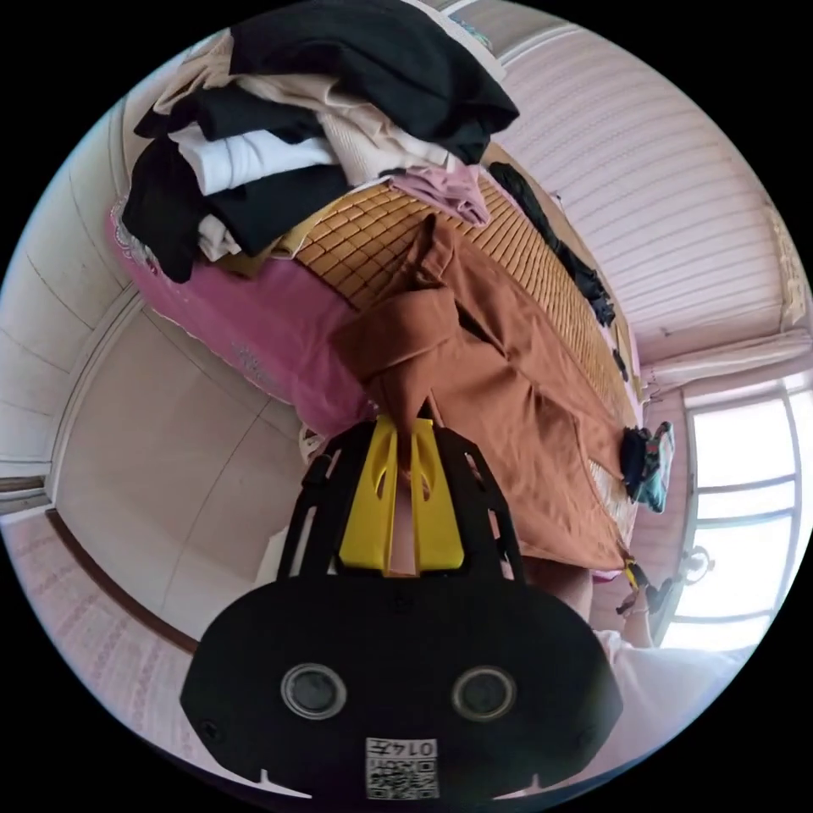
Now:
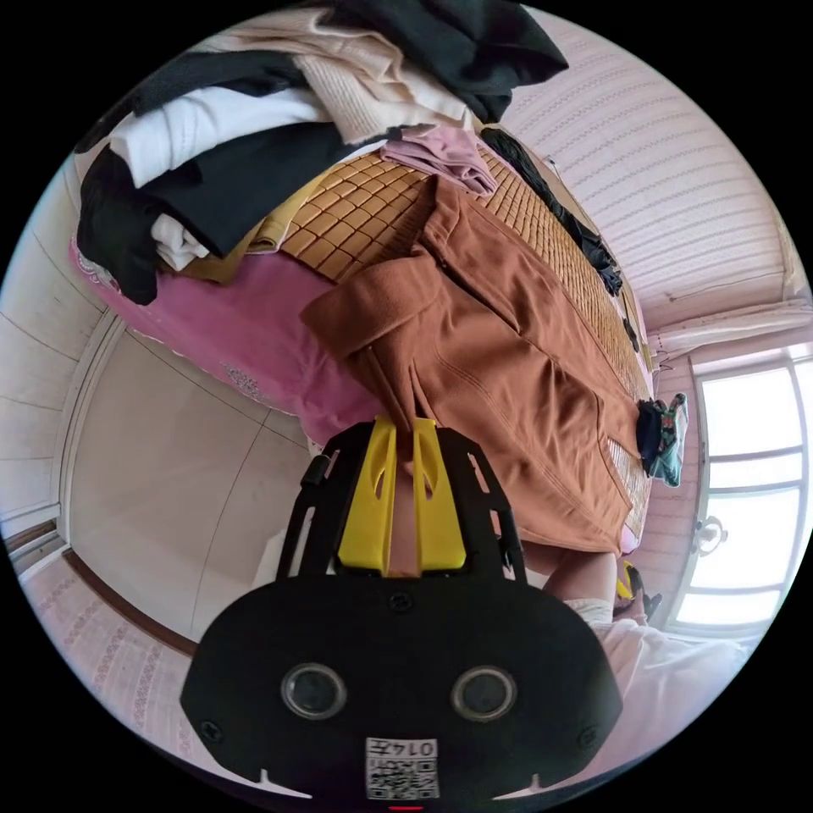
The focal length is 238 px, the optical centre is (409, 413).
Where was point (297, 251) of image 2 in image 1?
[308, 260]
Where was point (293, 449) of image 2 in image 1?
[284, 442]
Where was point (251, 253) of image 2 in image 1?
[272, 257]
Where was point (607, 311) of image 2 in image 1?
[594, 340]
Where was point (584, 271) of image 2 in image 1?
[574, 301]
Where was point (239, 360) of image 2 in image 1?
[250, 341]
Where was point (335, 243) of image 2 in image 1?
[339, 257]
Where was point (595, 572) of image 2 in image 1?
[568, 589]
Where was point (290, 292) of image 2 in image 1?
[299, 292]
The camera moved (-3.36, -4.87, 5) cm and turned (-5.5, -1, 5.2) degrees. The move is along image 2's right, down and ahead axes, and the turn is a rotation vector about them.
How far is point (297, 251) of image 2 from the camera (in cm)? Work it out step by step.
Same point in image 1: (308, 260)
Lens distortion: too large to triangulate
Depth ≈ 22.7 cm
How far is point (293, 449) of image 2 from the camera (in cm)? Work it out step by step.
Same point in image 1: (284, 442)
Lens distortion: too large to triangulate
Depth ≈ 74.8 cm
